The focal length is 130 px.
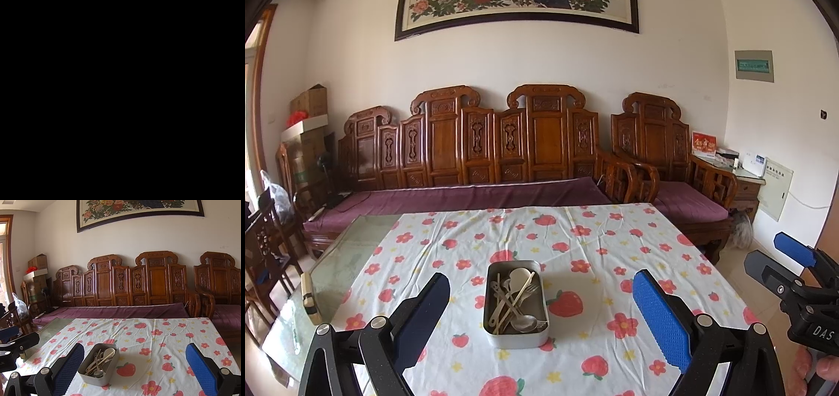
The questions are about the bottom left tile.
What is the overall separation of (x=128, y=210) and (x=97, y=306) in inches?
53.31

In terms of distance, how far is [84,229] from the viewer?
1.63m

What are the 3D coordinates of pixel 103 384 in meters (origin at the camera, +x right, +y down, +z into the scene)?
(-0.071, 0.305, 0.371)

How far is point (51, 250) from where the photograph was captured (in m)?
1.94

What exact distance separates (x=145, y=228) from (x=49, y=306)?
6.079ft

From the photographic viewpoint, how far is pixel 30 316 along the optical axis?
158.9 centimetres

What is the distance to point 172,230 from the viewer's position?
1.29 meters

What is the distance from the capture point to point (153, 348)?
553 millimetres

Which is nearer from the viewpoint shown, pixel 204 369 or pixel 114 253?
pixel 204 369

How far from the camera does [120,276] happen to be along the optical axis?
1.58 meters

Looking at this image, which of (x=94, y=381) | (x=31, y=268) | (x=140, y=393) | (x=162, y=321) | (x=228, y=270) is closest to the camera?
(x=140, y=393)

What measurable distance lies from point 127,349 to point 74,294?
1512 mm

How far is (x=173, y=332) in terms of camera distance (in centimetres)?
64.9

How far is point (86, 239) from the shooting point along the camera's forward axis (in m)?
1.68

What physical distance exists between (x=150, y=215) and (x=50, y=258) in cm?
179.5

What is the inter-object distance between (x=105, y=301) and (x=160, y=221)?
1.27m

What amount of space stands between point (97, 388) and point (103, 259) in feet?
5.01

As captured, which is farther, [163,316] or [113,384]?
[163,316]

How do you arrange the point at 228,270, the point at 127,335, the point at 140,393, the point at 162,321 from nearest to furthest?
the point at 140,393, the point at 127,335, the point at 162,321, the point at 228,270

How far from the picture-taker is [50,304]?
1886 mm

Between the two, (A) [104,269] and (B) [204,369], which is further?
(A) [104,269]

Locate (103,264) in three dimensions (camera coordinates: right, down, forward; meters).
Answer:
(-0.234, -0.455, 1.647)

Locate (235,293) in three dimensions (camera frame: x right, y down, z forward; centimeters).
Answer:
(138.9, -9.7, 105.5)
